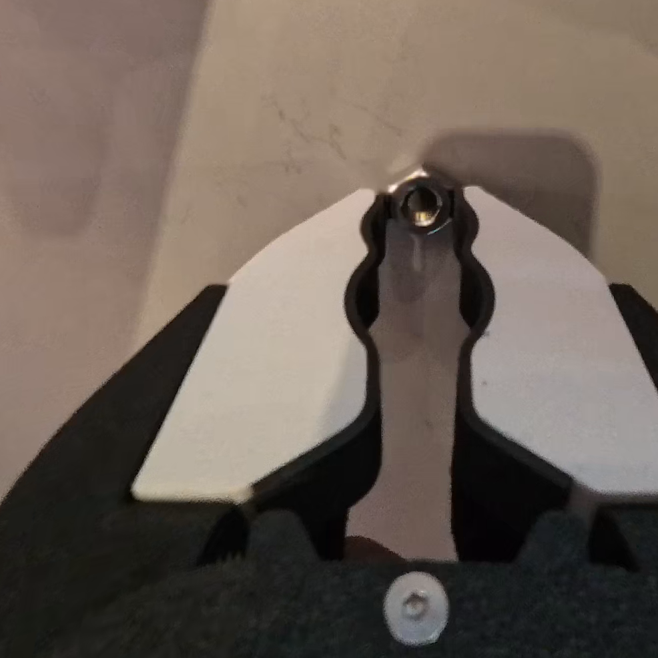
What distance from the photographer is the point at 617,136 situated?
0.123 metres

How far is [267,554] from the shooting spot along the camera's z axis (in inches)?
2.48

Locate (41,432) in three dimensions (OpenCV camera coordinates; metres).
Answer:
(-0.088, 0.029, 0.200)

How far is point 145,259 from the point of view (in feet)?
0.529

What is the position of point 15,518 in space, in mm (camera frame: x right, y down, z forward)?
(-33, 20, 72)

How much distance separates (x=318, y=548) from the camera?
205mm

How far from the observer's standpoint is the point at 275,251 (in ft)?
0.344

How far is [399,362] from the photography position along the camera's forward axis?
169mm

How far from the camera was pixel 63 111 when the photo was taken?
0.142 m

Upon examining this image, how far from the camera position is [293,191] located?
14.4cm

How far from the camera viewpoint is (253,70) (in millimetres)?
129

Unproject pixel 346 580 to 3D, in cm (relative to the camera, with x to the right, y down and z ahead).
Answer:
(0.3, 2.3, 5.7)
